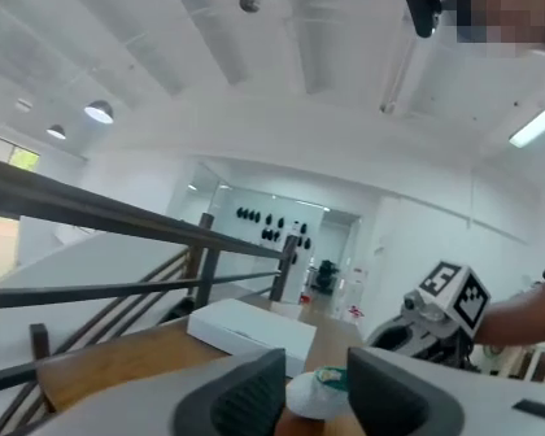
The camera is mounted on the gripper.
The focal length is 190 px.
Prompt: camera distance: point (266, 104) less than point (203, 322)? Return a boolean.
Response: False

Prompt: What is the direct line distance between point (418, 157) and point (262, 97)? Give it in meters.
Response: 2.69

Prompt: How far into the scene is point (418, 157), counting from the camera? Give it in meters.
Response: 2.26

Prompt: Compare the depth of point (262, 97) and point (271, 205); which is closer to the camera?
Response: point (262, 97)

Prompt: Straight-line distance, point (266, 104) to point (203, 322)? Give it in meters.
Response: 3.50

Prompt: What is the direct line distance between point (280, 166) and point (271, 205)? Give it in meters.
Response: 2.05

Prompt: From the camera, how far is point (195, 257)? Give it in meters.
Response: 2.95

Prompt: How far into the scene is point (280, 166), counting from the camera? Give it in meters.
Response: 2.81

